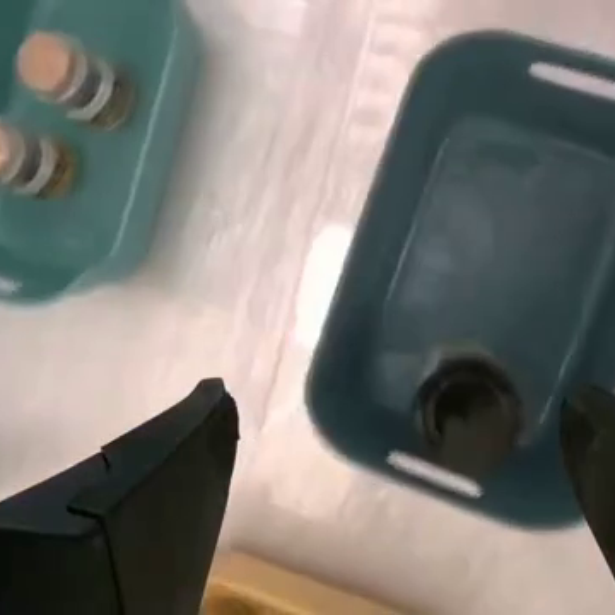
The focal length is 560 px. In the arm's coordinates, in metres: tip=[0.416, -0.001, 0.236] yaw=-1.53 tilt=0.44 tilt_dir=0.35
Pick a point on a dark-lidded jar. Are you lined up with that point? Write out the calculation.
Dark-lidded jar: at (468, 405)
Spot straight below the gripper: (417, 372)
Gap right in the picture ≈ 0.023 m
Gap up in the picture ≈ -0.009 m
Picture right, in the arm's axes = (cos(yaw), sin(yaw)) = (cos(-1.53), sin(-1.53)) = (0.041, -0.999)
Picture up, in the arm's axes = (-sin(yaw), cos(yaw)) = (0.999, 0.041)
Move = gap right × picture right + gap up × picture up = 0.023 × (0.041, -0.999) + (-0.009) × (0.999, 0.041) = (-0.008, -0.023) m
New position = tip + move = (0.416, -0.001) + (-0.008, -0.023) = (0.408, -0.024) m
Length of the move = √((-0.008)² + (-0.023)²) = 0.024 m
Lined up (within 0.02 m)? 0.024 ≥ 0.02, so no
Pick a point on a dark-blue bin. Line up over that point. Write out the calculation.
Dark-blue bin: at (547, 257)
Spot straight below the gripper: (417, 372)
Gap right in the picture ≈ 0.074 m
Gap up in the picture ≈ 0.065 m
Picture right, in the arm's axes = (cos(yaw), sin(yaw)) = (cos(-1.53), sin(-1.53)) = (0.041, -0.999)
Picture up, in the arm's axes = (-sin(yaw), cos(yaw)) = (0.999, 0.041)
Move = gap right × picture right + gap up × picture up = 0.074 × (0.041, -0.999) + 0.065 × (0.999, 0.041) = (0.068, -0.071) m
New position = tip + move = (0.416, -0.001) + (0.068, -0.071) = (0.484, -0.072) m
Length of the move = √(0.068² + (-0.071)²) = 0.098 m
Already lined up (within 0.02 m)? 0.098 ≥ 0.02, so no
